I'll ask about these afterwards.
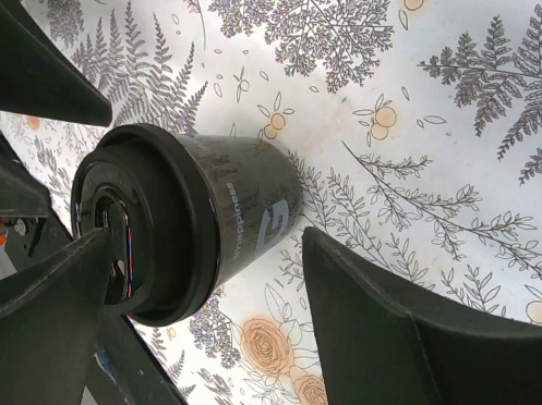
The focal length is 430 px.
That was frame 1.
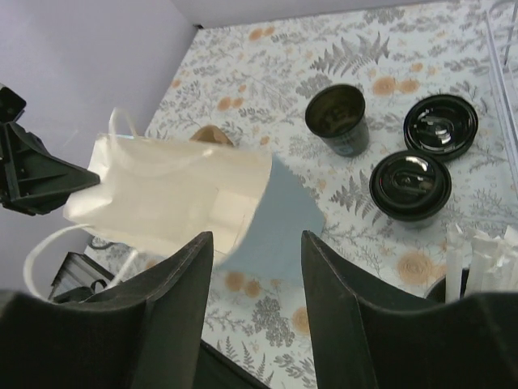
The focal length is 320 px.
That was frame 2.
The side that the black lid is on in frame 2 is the right.
